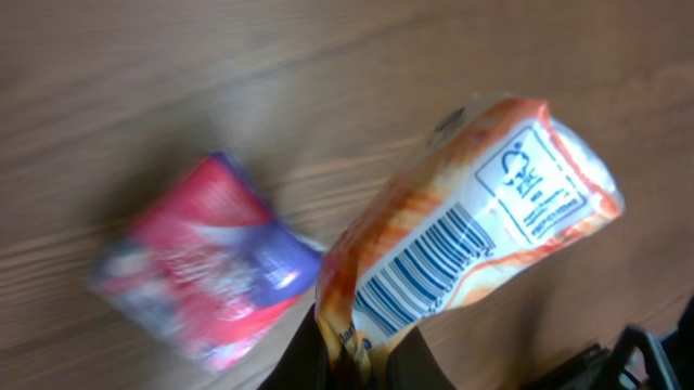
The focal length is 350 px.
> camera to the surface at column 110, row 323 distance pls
290 mm
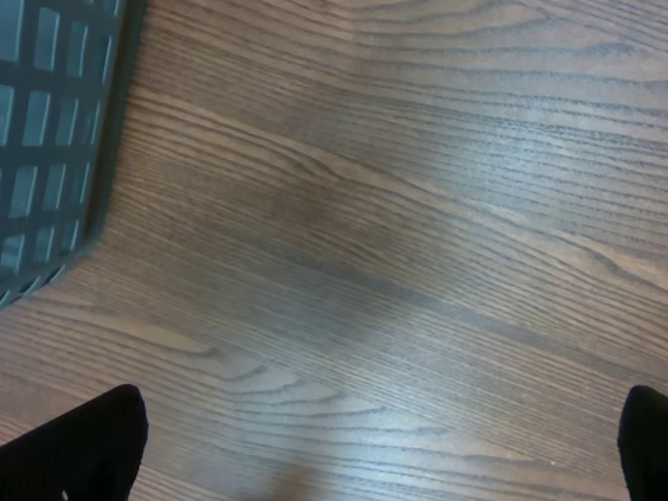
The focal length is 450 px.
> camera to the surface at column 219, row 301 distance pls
337 mm
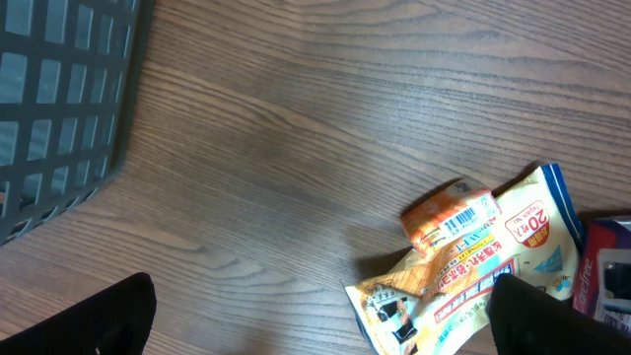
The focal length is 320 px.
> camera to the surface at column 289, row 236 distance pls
325 mm
